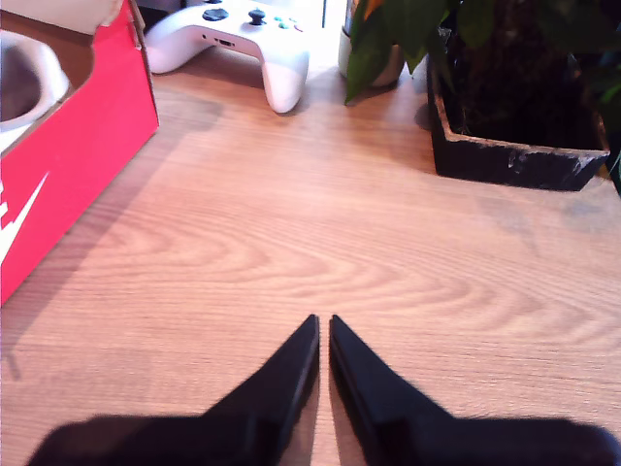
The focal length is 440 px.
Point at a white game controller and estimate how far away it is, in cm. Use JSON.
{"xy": [244, 44], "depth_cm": 38.7}
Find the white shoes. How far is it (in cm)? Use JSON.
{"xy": [24, 87], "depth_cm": 27.4}
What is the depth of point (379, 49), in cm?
38.0
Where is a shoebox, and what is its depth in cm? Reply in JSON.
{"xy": [68, 165], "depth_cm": 27.3}
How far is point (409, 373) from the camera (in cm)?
24.9
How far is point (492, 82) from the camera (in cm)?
37.0
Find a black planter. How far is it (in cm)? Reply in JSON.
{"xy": [514, 156], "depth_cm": 32.4}
